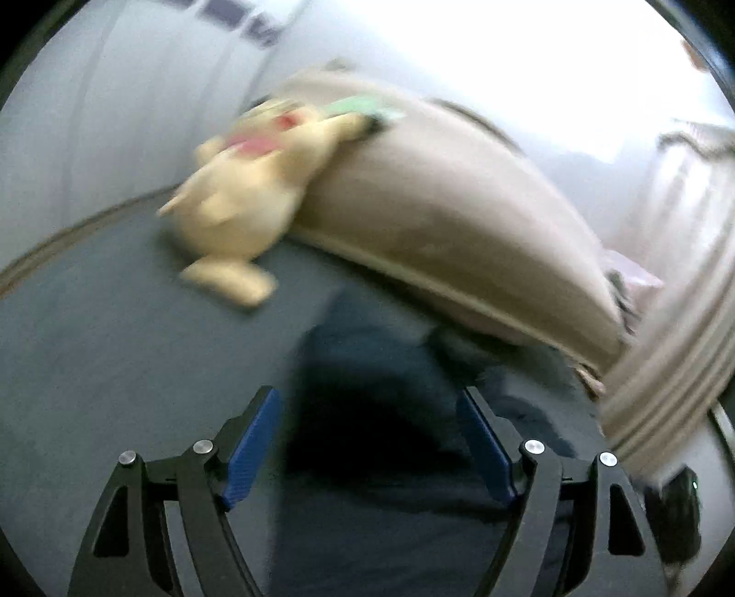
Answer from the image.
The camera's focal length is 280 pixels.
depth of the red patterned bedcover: no red patterned bedcover visible
closer one (the spot at pixel (x=555, y=149), the spot at pixel (x=243, y=397)): the spot at pixel (x=243, y=397)
the spot at pixel (x=425, y=235) depth: 21 inches
the spot at pixel (x=489, y=232)/the yellow plush toy farther from lens: the spot at pixel (x=489, y=232)
